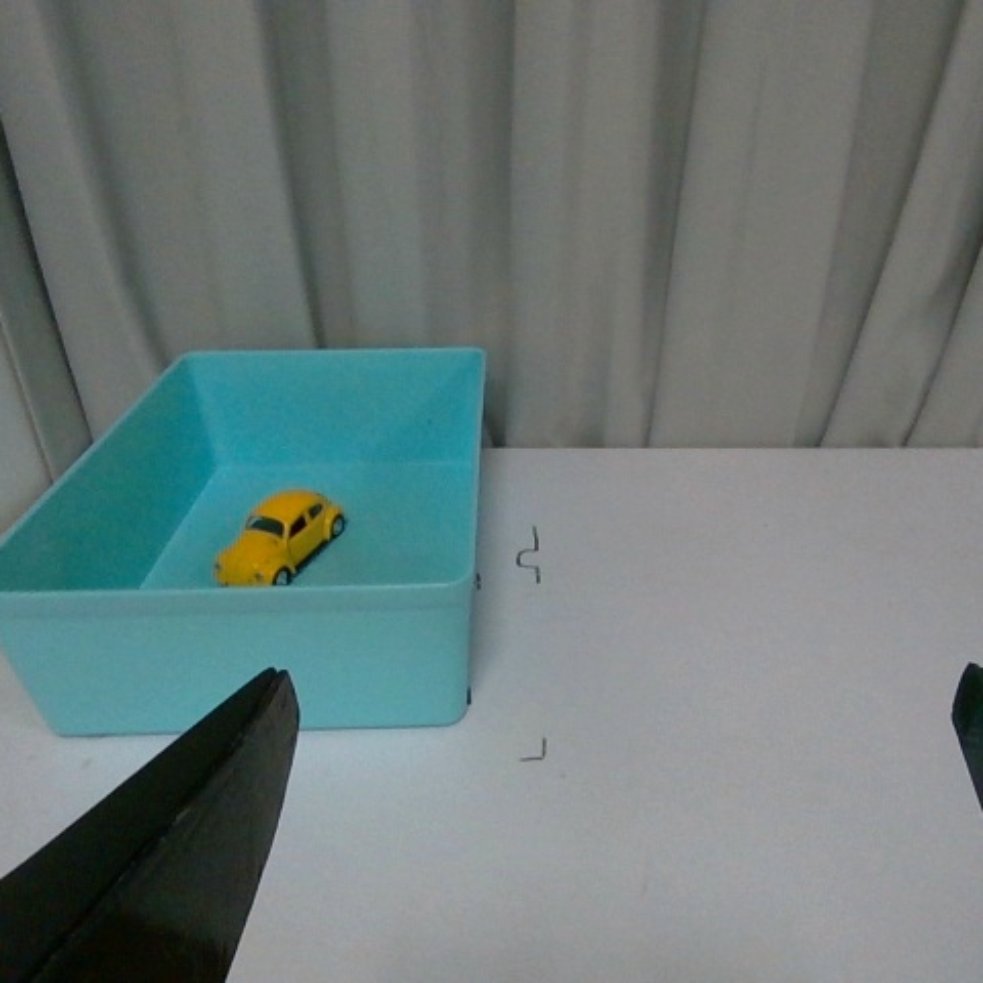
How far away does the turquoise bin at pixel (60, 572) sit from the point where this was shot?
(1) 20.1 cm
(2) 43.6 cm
(2) 43.6 cm
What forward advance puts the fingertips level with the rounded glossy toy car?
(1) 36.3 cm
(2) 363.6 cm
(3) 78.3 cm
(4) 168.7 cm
(1) 36.3 cm
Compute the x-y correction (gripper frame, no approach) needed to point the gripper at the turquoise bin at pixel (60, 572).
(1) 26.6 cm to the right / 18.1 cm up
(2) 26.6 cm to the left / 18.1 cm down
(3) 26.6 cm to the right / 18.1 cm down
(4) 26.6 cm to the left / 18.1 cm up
(2) 26.6 cm to the left / 18.1 cm down
